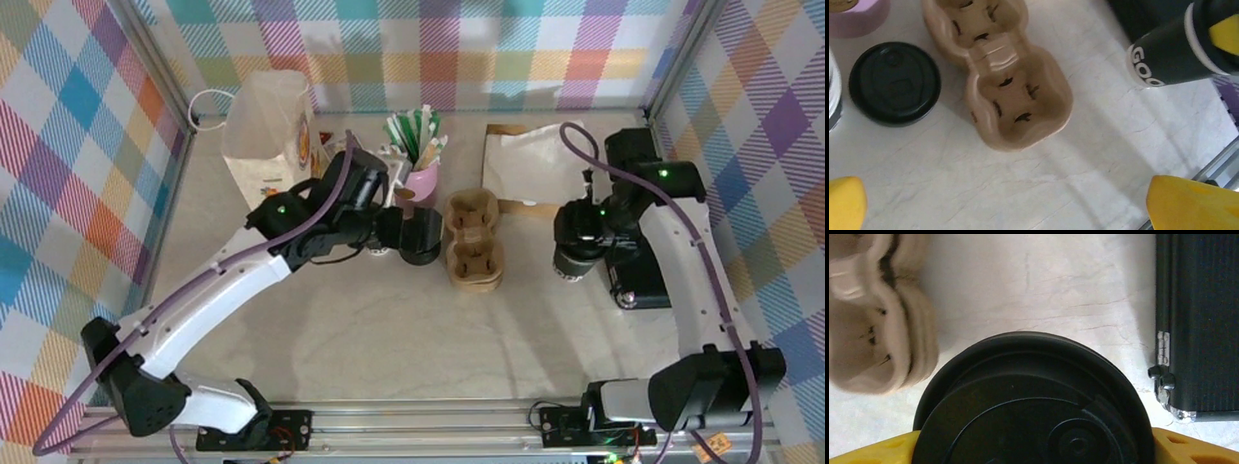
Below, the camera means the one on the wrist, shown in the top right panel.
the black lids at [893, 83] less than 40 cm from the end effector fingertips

yes

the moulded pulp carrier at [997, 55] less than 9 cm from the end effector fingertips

no

